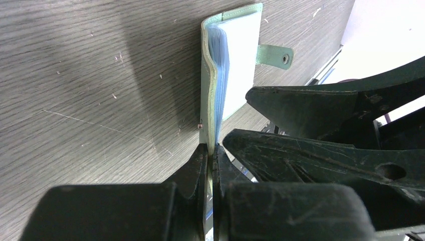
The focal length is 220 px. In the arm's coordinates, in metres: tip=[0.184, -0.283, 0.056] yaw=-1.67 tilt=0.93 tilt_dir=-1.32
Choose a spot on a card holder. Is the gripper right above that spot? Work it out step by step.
Card holder: pixel (239, 60)
Spot straight below the gripper: (166, 125)
Gap right in the image ≈ 0.089 m
Gap up in the image ≈ 0.032 m
Image right, in the arm's axes = (cos(yaw), sin(yaw)) = (cos(-1.67), sin(-1.67)) = (-0.099, -0.995)
Image up, in the arm's axes = (-sin(yaw), cos(yaw)) = (0.995, -0.099)
Move = gap right × image right + gap up × image up = 0.089 × (-0.099, -0.995) + 0.032 × (0.995, -0.099) = (0.023, -0.092) m
New position = tip + move = (0.184, -0.283) + (0.023, -0.092) = (0.207, -0.375) m
Distance to move = √(0.023² + (-0.092)²) = 0.095 m
Lined up (within 0.02 m)? 0.095 ≥ 0.02, so no
